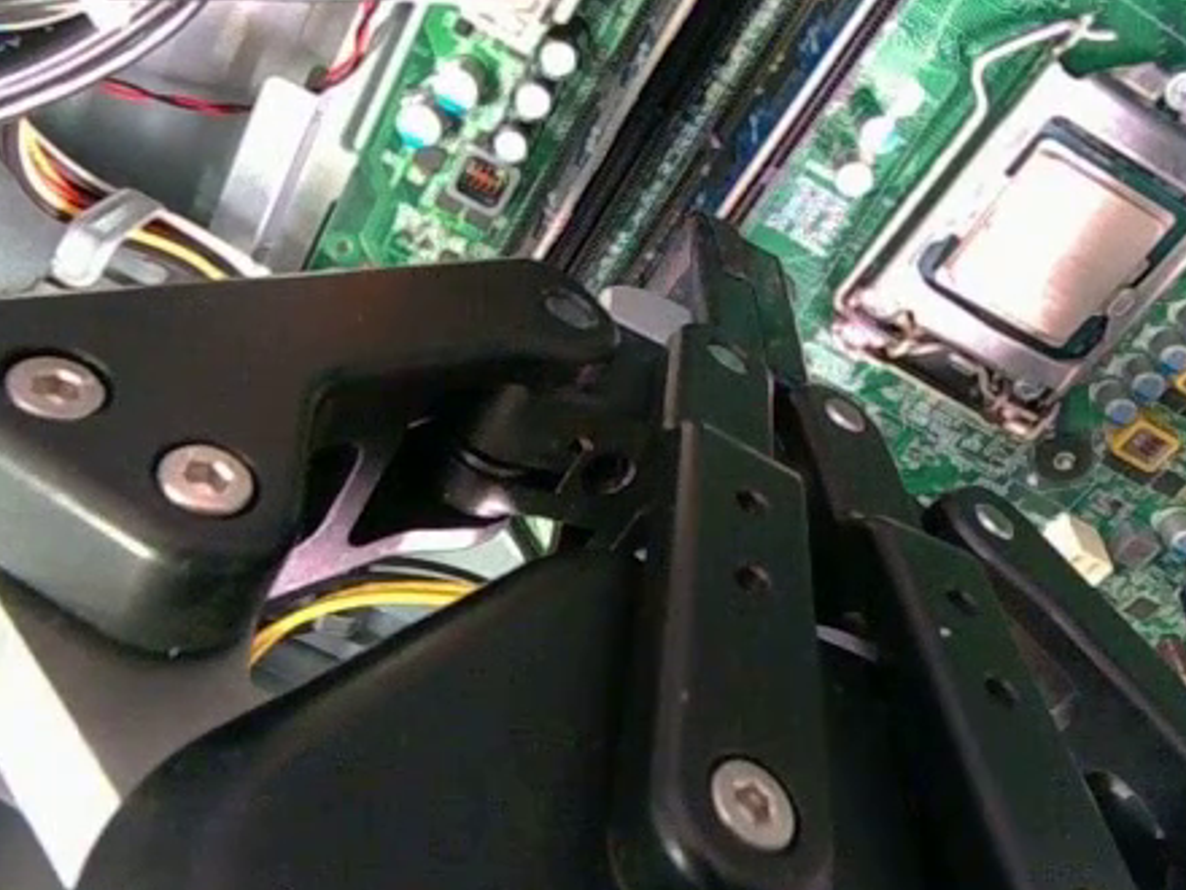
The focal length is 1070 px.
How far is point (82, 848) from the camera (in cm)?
6.5
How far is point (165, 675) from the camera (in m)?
0.072
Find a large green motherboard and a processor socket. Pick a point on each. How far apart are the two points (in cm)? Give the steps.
Large green motherboard: at (1098, 114), depth ≈ 18.0 cm
Processor socket: at (1049, 230), depth ≈ 19.2 cm
Gap across the image ≈ 1.9 cm
Depth gap = 19.2 − 18.0 = 1.2 cm
Distance = √(gap across the image² + depth gap²) = √(1.9² + 1.2²) = 2.2 cm
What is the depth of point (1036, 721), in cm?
8.5
